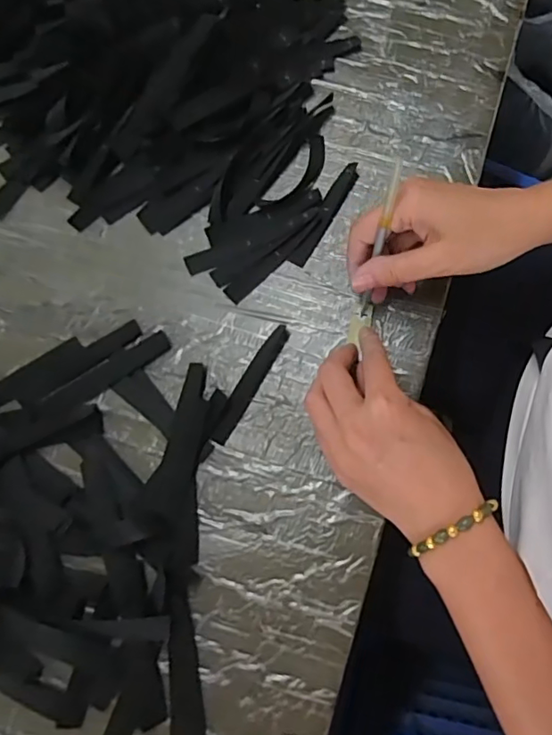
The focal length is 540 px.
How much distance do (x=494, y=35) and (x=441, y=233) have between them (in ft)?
0.753

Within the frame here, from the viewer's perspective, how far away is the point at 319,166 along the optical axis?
0.414 meters

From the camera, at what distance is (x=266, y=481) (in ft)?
1.267

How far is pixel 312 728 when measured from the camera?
0.357 metres

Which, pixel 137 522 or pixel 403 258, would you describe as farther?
pixel 137 522

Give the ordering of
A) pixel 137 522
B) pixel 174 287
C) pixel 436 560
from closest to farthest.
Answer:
pixel 436 560
pixel 137 522
pixel 174 287

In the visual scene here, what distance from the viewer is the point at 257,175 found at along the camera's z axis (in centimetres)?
41.5

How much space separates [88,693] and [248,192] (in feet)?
1.123

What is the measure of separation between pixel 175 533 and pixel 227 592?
51mm

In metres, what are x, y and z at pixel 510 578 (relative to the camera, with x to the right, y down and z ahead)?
(0.134, 0.116, 0.297)

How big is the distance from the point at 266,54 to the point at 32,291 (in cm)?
25.4

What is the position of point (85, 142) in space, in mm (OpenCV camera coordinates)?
(-136, -173, 429)

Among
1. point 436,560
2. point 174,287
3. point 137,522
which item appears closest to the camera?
point 436,560

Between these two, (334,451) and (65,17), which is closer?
(334,451)

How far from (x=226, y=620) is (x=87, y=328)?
22.1 cm

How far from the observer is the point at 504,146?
0.560 m

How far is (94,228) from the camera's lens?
438mm

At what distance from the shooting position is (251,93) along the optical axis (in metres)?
0.411

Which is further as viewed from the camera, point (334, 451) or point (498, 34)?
point (498, 34)

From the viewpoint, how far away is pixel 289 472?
1.262ft

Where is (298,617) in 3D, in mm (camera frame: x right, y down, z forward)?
(21, 155, 368)

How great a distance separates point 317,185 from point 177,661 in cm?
33.5

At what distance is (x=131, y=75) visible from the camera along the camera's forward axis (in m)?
0.420
